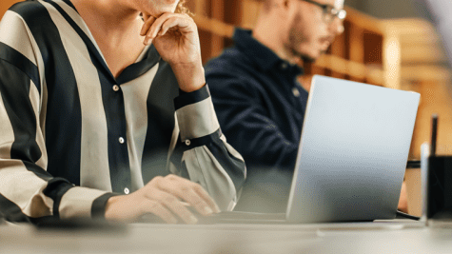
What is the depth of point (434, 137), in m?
1.098
